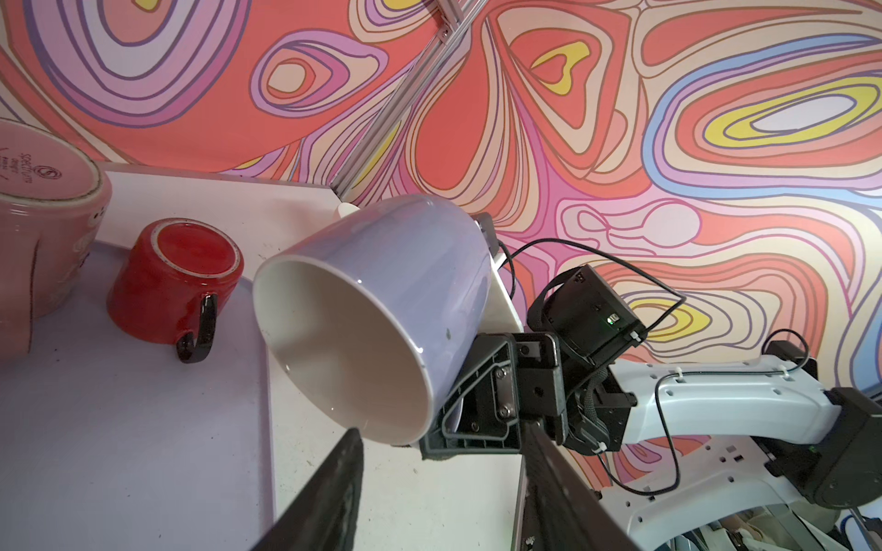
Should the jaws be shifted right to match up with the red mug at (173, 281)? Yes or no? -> No
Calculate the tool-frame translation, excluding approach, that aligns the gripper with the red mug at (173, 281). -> Left: 23.1 centimetres / down: 3.9 centimetres
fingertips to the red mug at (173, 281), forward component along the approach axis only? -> 17.5 centimetres
